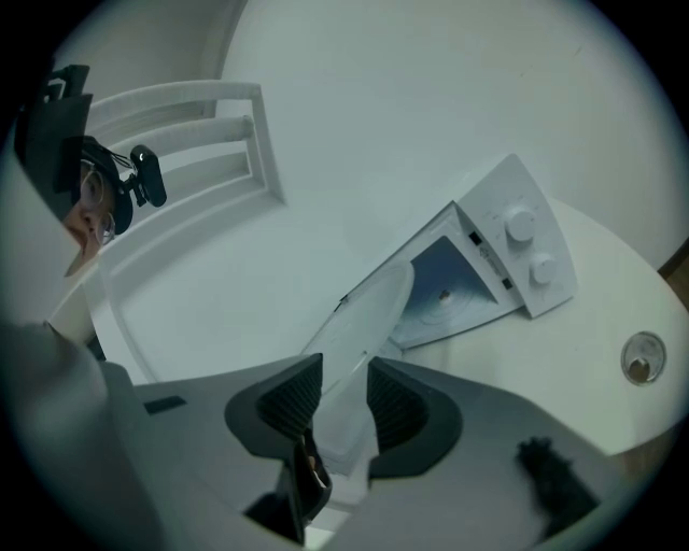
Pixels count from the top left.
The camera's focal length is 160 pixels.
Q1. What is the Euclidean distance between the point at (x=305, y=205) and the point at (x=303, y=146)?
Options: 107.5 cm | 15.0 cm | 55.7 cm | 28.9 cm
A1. 28.9 cm

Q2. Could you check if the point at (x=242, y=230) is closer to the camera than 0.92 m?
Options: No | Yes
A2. Yes

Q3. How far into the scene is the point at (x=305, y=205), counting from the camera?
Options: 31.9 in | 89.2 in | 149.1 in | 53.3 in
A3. 31.9 in

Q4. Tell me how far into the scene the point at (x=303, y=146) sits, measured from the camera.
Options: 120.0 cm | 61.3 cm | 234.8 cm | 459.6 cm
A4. 61.3 cm

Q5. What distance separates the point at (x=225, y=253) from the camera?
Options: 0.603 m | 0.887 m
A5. 0.603 m

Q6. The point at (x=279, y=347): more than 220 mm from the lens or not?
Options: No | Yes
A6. Yes

